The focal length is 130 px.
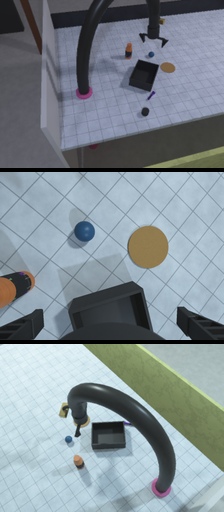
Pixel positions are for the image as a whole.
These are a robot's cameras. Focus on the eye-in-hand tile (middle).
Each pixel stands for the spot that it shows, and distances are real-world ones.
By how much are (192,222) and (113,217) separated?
0.19 m

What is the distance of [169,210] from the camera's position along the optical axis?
29.5cm

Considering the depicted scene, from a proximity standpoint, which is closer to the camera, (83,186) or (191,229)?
(83,186)

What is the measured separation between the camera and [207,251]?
0.31m

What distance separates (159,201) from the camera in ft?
0.95

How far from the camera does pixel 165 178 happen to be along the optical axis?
11.46 inches

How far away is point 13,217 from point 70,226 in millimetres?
107

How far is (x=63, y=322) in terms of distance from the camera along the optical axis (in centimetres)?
26.7

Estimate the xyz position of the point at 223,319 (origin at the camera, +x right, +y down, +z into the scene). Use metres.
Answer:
(0.286, 0.163, 0.327)

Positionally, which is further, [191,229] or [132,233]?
[191,229]

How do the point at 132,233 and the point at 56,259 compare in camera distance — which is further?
the point at 132,233

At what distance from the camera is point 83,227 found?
0.749 ft

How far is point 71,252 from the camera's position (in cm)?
26.5

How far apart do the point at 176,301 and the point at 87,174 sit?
347 millimetres

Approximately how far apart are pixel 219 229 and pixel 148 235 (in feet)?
0.62

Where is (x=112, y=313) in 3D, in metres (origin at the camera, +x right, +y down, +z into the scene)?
(0.000, 0.125, 0.279)

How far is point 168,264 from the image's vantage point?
11.75 inches
